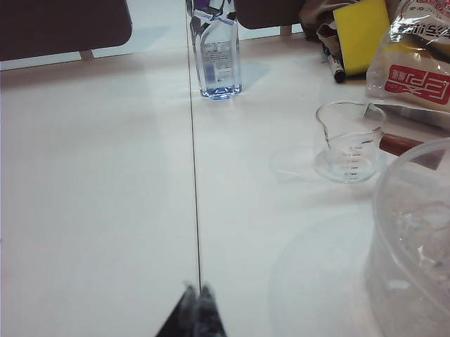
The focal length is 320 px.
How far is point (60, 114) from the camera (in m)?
0.461
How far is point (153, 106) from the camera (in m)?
0.455
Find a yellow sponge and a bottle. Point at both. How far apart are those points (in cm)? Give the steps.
Yellow sponge: pixel (361, 21), depth ≈ 44.9 cm
Bottle: pixel (213, 24), depth ≈ 39.4 cm
Difference across the image ≈ 20.7 cm
Depth difference = 44.9 - 39.4 = 5.5 cm
Straight-line distance = sqrt(difference across the image^2 + depth difference^2) = sqrt(20.7^2 + 5.5^2) = 21.4 cm
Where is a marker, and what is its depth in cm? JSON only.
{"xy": [336, 68], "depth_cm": 46.7}
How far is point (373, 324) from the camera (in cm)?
19.4
